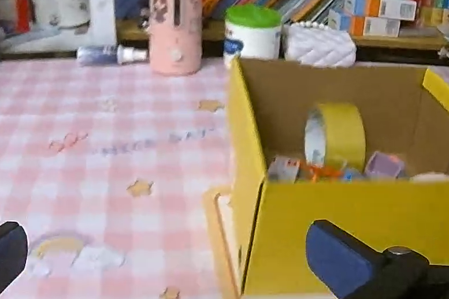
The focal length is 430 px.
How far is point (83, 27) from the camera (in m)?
0.909
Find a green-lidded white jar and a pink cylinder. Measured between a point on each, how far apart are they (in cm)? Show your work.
Green-lidded white jar: pixel (253, 34), depth ~ 65.3 cm
Pink cylinder: pixel (174, 29), depth ~ 65.6 cm
Difference across the image ~ 12.2 cm
Depth difference = 65.6 - 65.3 = 0.3 cm
Distance = sqrt(difference across the image**2 + depth difference**2) = sqrt(12.2**2 + 0.3**2) = 12.2 cm
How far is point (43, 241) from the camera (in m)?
0.374
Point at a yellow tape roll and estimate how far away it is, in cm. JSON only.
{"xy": [334, 134], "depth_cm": 39.8}
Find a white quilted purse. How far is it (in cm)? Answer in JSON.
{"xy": [319, 46], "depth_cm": 69.4}
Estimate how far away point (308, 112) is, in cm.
46.3
